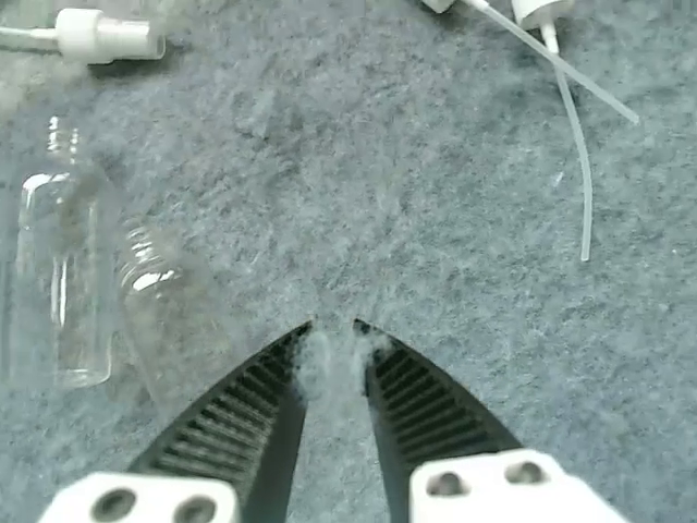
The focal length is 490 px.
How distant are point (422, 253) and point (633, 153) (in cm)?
10.1

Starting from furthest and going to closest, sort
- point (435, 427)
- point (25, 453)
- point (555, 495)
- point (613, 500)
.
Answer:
point (25, 453)
point (613, 500)
point (435, 427)
point (555, 495)

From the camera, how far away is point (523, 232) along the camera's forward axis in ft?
0.711

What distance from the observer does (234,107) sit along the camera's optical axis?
231 millimetres

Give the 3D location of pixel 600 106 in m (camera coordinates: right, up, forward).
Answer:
(0.110, 0.067, 0.216)

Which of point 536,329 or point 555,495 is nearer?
point 555,495

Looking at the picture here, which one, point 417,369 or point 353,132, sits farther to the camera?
point 353,132

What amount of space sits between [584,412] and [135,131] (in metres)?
0.240

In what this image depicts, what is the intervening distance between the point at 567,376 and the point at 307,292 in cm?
11.9

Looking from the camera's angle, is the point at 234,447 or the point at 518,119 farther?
the point at 518,119

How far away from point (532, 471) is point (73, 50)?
246 mm

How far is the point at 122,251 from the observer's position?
232mm

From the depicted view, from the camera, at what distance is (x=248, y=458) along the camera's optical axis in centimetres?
8.5

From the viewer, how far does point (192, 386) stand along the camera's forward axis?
0.227m

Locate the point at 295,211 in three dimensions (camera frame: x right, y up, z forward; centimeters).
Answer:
(-2.4, 2.2, 22.6)

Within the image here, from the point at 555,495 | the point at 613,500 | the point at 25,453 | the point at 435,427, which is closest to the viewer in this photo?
the point at 555,495

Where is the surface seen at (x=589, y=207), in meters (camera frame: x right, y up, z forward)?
(0.105, 0.023, 0.215)

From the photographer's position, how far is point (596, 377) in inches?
8.34

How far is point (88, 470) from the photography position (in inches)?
9.04

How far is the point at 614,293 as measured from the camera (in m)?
0.212

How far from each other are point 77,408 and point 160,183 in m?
0.112

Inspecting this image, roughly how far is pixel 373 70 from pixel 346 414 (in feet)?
0.514

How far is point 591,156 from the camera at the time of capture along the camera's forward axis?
8.48 inches
